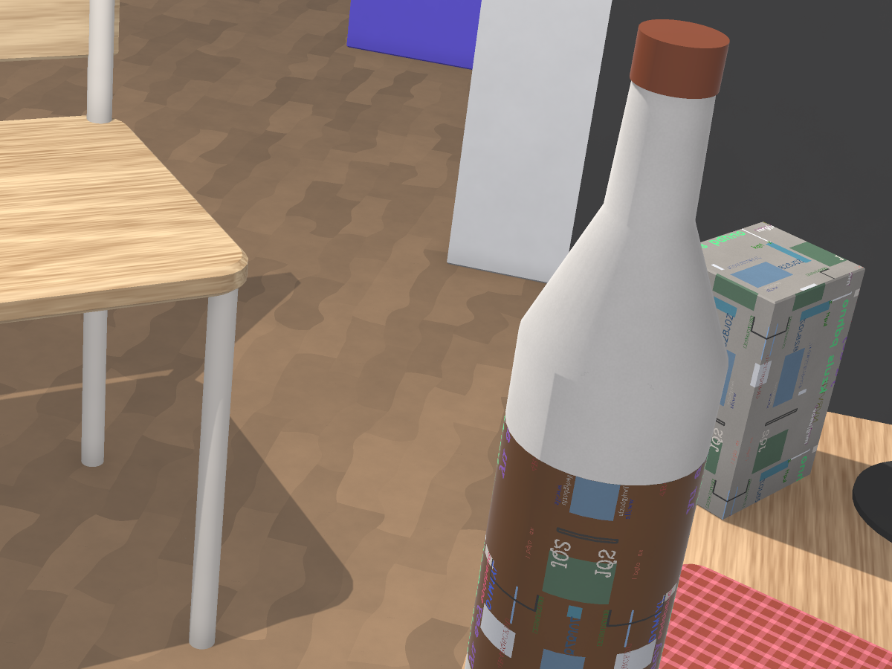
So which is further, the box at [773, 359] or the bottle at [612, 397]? The box.
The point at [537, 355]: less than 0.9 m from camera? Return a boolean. True
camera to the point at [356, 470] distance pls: Approximately 2.1 m.
